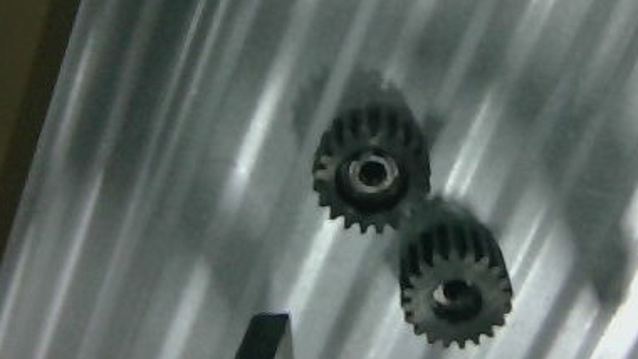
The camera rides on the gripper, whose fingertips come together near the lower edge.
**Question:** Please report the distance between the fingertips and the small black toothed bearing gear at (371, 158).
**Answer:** about 48 millimetres

